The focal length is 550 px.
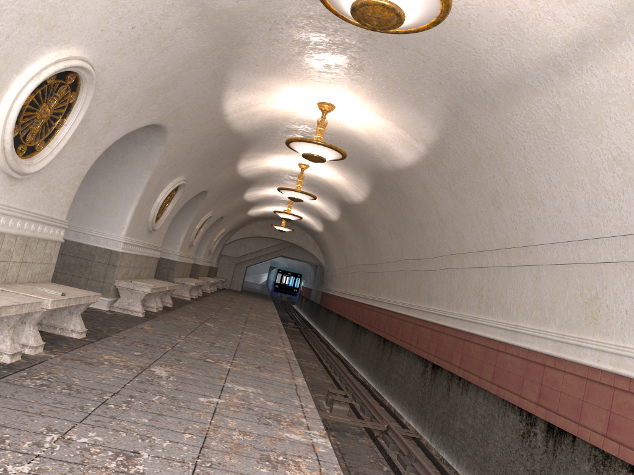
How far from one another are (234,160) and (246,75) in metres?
4.97

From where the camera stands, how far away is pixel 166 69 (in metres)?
6.19

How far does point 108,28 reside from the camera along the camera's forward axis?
4.74 metres

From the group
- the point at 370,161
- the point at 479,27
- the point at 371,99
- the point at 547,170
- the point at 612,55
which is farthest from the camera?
the point at 370,161

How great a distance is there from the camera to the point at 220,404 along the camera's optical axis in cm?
456

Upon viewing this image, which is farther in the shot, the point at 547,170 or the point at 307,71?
the point at 307,71

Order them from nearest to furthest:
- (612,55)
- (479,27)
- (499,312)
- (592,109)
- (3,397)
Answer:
(3,397) < (612,55) < (592,109) < (479,27) < (499,312)

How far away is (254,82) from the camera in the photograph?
7.79 metres

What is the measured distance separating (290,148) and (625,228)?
5328 mm

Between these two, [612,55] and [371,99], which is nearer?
[612,55]

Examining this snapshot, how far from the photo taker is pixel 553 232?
6062 mm

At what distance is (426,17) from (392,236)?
9.28 m

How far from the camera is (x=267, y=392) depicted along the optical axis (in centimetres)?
545

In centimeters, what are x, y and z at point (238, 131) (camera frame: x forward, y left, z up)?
(1010, 144, 195)

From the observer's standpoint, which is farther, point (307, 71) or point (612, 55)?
point (307, 71)

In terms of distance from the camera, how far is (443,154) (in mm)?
8012

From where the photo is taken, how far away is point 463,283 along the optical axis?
8863 mm

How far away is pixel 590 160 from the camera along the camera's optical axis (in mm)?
5107

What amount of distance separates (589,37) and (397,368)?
29.4 ft

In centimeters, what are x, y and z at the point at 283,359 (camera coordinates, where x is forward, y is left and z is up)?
(792, 49, -176)

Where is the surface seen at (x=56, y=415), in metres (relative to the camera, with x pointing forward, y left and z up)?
(3.37, 1.60, -1.09)

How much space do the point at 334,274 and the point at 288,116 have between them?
15.5 metres

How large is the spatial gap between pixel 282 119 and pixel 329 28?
371cm
